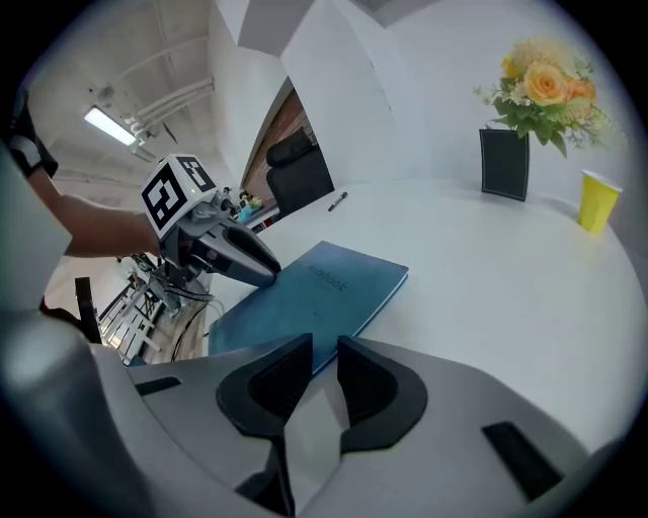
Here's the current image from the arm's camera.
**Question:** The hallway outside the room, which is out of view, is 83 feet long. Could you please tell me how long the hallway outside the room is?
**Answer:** 83 feet

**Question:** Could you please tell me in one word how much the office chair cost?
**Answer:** Unknown

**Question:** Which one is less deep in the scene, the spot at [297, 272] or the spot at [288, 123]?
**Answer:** the spot at [297, 272]

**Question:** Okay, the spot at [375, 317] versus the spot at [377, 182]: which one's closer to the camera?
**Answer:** the spot at [375, 317]

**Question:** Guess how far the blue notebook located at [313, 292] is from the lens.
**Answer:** 0.150m

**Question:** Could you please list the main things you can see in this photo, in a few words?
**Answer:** Notebook, flowers in a vase, cup, pen, table, chair, grippers

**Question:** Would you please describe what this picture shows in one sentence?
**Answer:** A gripper's view of a white table with a blue notebook, a pen, a yellow cup and a dark vase of flowers, while another hand-held gripper reaches toward the notebook.

